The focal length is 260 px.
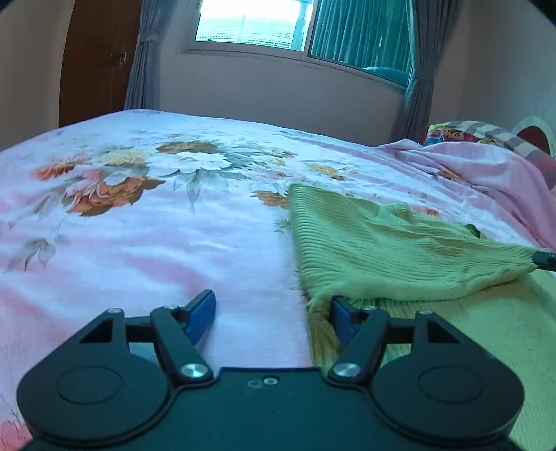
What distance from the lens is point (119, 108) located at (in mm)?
1492

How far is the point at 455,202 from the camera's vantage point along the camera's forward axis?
48.9 cm

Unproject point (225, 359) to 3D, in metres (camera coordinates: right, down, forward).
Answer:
(-0.022, 0.060, 0.113)

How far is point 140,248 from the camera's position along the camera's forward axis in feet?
0.57

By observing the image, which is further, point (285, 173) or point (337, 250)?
point (285, 173)

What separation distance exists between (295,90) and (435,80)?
102.6 centimetres

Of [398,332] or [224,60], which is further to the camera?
[224,60]

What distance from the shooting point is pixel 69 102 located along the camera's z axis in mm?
1463

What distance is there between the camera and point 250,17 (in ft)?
4.40

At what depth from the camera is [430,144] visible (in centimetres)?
82.9

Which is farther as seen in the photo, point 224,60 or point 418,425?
point 224,60

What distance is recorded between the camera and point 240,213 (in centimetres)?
24.6

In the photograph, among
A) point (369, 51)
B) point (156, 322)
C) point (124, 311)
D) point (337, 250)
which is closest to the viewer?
point (156, 322)

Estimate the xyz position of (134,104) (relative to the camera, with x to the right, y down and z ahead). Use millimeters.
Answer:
(-909, -861, 1380)

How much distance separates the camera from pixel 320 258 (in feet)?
0.63

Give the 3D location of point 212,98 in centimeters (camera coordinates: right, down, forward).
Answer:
(-39.3, -90.4, 151.2)

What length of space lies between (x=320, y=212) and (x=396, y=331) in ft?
0.58

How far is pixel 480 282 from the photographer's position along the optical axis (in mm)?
192

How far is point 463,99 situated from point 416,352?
213.3 cm

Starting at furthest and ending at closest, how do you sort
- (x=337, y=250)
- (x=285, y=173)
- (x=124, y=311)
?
(x=285, y=173) > (x=337, y=250) > (x=124, y=311)

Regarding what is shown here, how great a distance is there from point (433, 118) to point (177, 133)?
173.5 centimetres

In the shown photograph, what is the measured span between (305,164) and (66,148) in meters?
0.48

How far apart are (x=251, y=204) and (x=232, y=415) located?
231 mm
